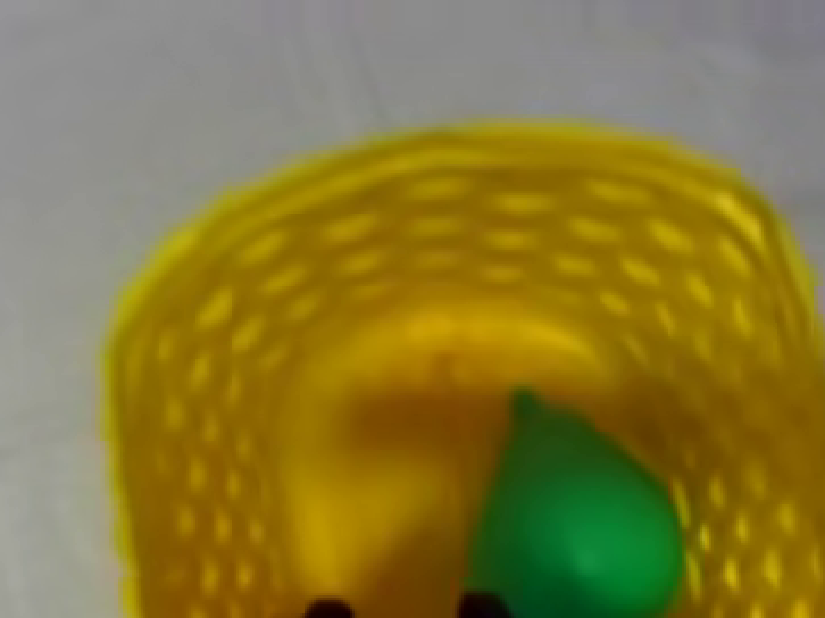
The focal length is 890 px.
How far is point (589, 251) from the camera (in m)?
0.254
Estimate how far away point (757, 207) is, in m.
0.213
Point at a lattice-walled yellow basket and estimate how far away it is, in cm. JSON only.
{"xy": [198, 337], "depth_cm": 22.8}
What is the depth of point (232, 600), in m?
0.246
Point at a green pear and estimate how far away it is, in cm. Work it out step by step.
Location: (571, 541)
Edge pixels: (483, 504), (686, 565)
Apparent span = √((686 - 483)² + (565 - 504)²) = 212 px
True span ≈ 6.3 cm
Depth = focal length × true span / apparent span = 890 × 6.3 / 212 = 26.4 cm
